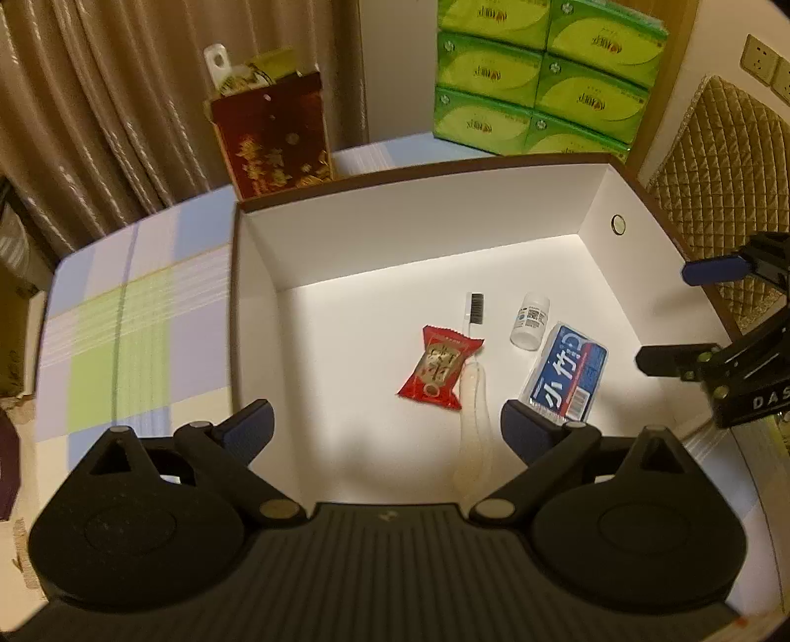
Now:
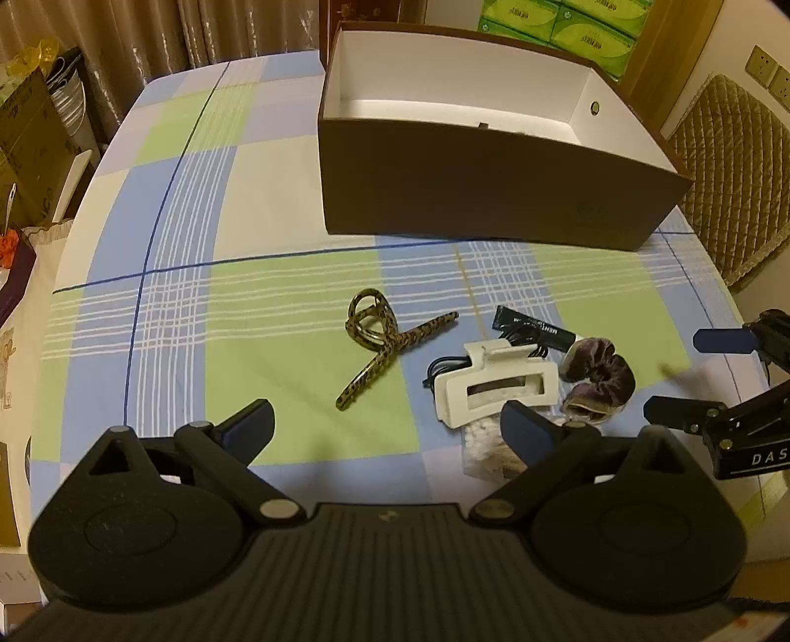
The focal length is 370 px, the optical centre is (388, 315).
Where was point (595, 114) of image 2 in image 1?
[620, 234]
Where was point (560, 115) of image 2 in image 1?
[565, 227]
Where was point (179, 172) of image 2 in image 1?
hidden
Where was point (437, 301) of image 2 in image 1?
hidden
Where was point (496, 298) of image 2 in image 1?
hidden
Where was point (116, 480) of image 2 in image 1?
on the gripper
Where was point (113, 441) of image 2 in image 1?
on the gripper
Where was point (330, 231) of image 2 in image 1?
hidden
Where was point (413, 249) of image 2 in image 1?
hidden
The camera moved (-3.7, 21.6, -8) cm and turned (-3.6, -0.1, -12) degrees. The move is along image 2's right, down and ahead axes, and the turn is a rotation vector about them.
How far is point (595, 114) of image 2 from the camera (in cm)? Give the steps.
Match in image 1: (620, 234)
Lens distortion: too large to triangulate
Depth by eye ≈ 38.1 cm
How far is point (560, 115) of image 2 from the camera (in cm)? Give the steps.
Match in image 1: (565, 227)
Lens distortion: too large to triangulate
Depth by eye ≈ 44.0 cm
